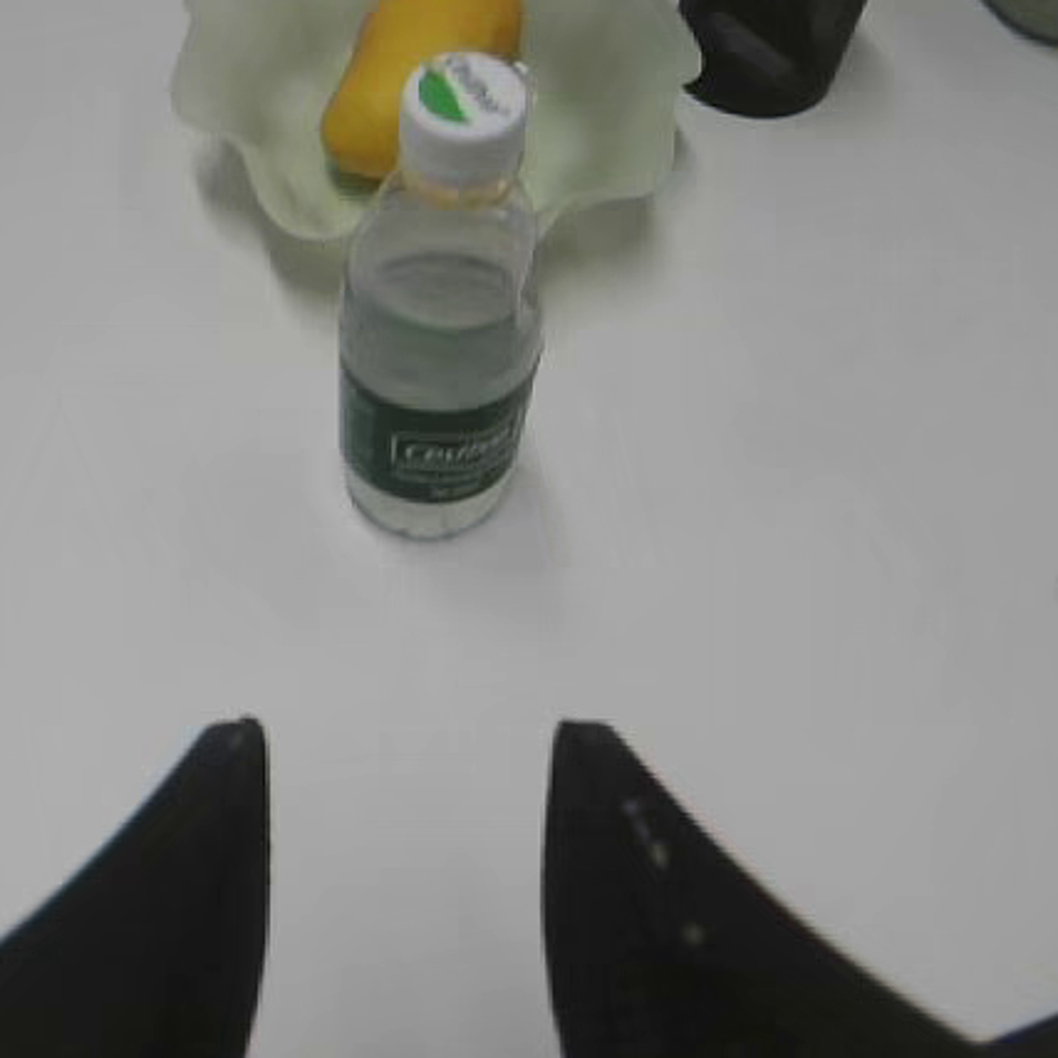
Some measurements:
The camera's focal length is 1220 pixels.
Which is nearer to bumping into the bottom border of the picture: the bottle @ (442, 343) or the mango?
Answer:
the bottle
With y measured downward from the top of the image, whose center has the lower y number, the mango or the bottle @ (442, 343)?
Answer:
the mango
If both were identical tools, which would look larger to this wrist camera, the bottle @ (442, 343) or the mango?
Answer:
the bottle
